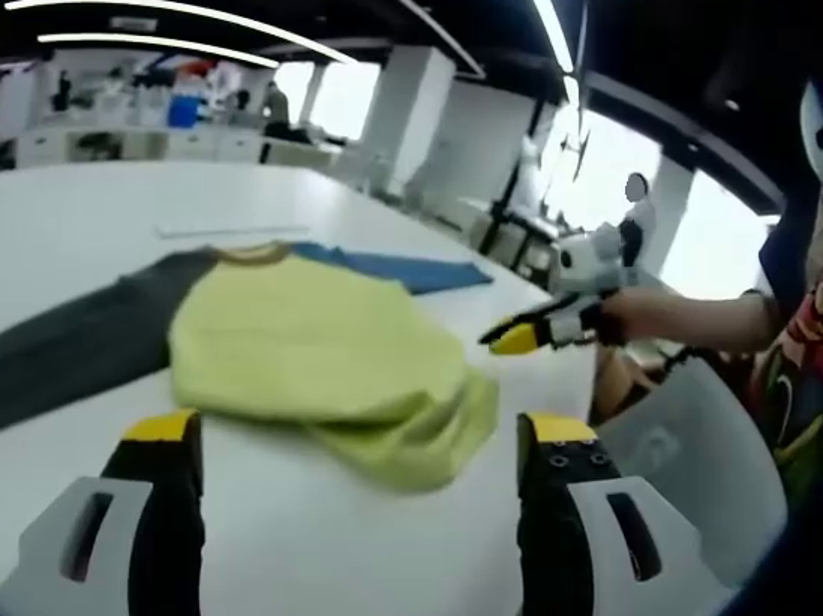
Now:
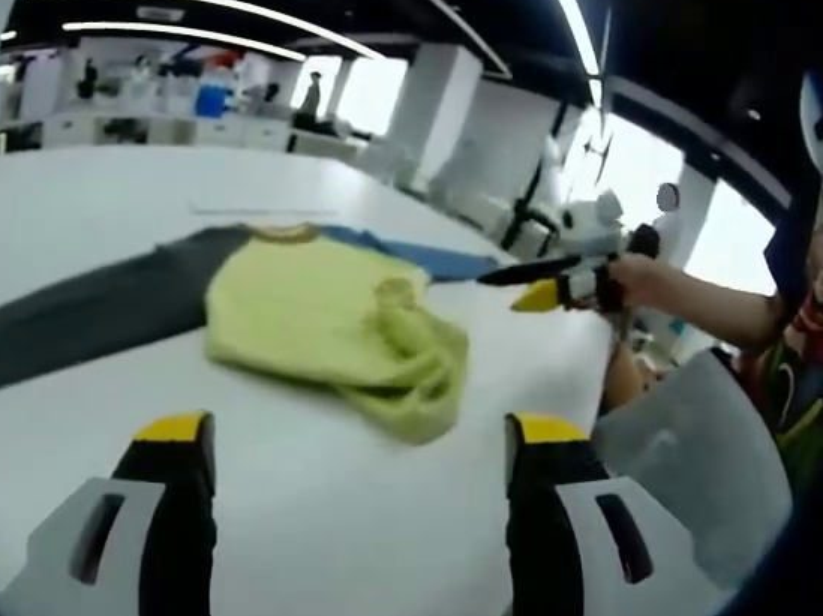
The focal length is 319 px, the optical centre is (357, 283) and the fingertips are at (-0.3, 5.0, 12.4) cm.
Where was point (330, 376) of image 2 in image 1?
[307, 414]
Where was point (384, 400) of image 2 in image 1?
[370, 437]
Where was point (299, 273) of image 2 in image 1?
[268, 299]
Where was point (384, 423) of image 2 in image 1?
[371, 464]
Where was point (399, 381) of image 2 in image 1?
[384, 412]
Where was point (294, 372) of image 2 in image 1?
[268, 412]
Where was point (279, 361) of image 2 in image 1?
[251, 401]
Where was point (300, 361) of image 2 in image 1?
[274, 400]
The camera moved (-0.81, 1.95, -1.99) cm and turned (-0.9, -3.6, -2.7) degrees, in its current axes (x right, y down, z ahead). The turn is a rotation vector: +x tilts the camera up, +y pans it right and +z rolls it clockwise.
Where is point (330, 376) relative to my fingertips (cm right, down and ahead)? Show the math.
Same point in image 1: (307, 414)
Lens distortion: too large to triangulate
Depth by eye ≈ 23.1 cm
Right of the camera ≈ -2.0 cm
Down from the camera ≈ 6.9 cm
Offset = (right, down, depth) - fingertips = (-2.0, 6.9, 23.1) - (-0.3, 5.0, 12.4) = (-1.7, 1.9, 10.7) cm
Between the fingers? no
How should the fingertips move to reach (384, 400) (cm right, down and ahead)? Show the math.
Same point in image 1: (370, 437)
Lens distortion: too large to triangulate
Depth by eye ≈ 22.3 cm
Right of the camera ≈ 2.0 cm
Down from the camera ≈ 8.6 cm
Offset = (right, down, depth) - fingertips = (2.0, 8.6, 22.3) - (-0.3, 5.0, 12.4) = (2.3, 3.6, 9.9) cm
Between the fingers? no
